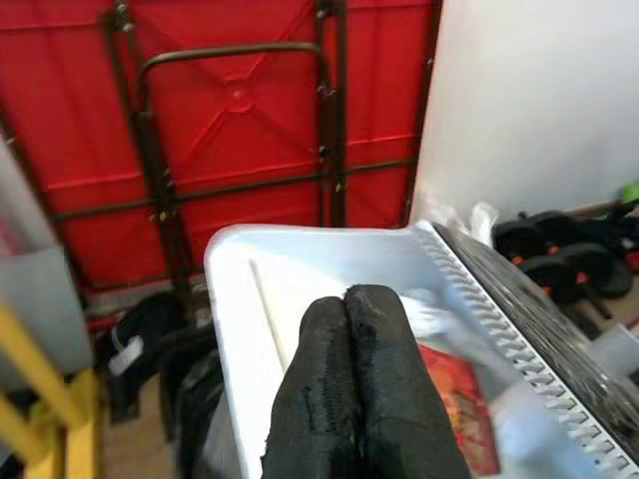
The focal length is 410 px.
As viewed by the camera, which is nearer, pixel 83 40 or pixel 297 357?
pixel 297 357

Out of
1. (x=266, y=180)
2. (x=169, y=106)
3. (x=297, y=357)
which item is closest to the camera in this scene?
(x=297, y=357)

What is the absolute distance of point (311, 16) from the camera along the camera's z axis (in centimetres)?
77.0

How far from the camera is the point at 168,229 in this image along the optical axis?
33.58 inches

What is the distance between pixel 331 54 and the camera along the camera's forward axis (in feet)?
2.606

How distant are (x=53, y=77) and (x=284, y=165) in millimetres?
451

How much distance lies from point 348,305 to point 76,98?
0.824 metres

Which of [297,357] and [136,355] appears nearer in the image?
[297,357]

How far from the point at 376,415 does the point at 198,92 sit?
0.815 m

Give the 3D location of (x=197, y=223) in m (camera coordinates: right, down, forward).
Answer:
(-0.289, -0.029, 0.934)

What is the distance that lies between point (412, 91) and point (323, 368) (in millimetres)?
943

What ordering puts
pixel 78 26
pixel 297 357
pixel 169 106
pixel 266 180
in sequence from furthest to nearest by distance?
pixel 266 180 → pixel 169 106 → pixel 78 26 → pixel 297 357

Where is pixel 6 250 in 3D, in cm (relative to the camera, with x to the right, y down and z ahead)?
(-65.6, 3.3, 83.9)

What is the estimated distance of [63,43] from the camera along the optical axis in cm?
67.5

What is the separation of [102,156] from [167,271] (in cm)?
27.7

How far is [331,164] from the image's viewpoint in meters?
0.907

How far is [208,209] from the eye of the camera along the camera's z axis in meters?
0.922

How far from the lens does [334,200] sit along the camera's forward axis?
94.9 cm

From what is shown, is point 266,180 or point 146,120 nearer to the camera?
point 146,120

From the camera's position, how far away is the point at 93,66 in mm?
707

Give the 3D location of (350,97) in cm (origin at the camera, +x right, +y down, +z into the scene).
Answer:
(6.0, -30.0, 88.3)

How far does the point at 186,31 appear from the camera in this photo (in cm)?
72.0

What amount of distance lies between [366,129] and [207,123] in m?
0.356
